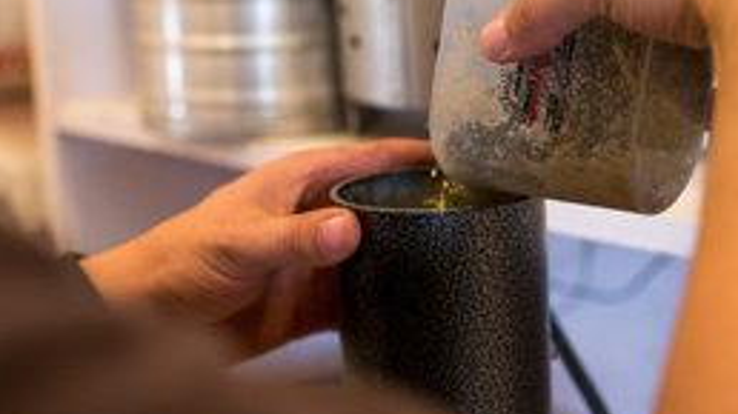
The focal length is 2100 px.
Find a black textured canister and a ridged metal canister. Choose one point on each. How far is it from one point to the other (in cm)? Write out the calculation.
Black textured canister: pixel (450, 298), depth ≈ 102.2 cm
Ridged metal canister: pixel (235, 41), depth ≈ 145.2 cm
Offset in the image plane ≈ 21.4 cm
Depth offset = 145.2 − 102.2 = 43.0 cm
Straight-line distance = √(offset in the image plane² + depth offset²) = √(21.4² + 43.0²) = 48.0 cm
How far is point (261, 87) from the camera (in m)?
1.460
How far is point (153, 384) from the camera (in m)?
0.710
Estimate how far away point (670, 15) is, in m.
0.912
